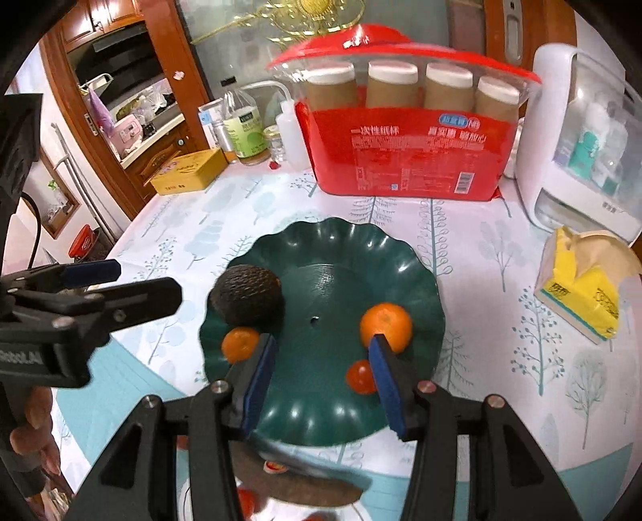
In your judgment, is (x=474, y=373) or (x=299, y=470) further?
(x=474, y=373)

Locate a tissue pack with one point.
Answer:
[582,293]

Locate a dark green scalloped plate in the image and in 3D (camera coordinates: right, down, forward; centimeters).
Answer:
(321, 241), at (-0.1, -4.1, 28.5)

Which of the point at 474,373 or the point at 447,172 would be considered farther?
the point at 447,172

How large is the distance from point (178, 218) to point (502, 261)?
0.534 m

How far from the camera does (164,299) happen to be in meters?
0.095

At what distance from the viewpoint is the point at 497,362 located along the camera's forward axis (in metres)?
0.184

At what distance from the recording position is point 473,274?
9.56 inches

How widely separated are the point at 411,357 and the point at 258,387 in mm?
156

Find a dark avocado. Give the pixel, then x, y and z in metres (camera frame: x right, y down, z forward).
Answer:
[249, 295], at (-0.065, 0.017, 0.212)

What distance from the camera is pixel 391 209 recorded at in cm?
32.0

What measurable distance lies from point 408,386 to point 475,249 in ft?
0.829

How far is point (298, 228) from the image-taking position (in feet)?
0.952

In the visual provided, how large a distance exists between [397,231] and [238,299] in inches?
8.10

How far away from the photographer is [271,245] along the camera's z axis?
11.33 inches

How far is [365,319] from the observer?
204 millimetres

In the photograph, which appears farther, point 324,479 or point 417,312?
point 417,312

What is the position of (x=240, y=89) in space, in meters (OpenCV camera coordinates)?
(-0.152, -0.345, 0.340)

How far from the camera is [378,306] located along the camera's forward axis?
0.676ft

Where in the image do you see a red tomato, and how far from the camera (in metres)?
[360, 377], 0.182 metres

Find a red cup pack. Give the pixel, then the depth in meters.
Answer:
(405, 160), 0.268 meters

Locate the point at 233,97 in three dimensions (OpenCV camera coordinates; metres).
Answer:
(-0.167, -0.335, 0.348)
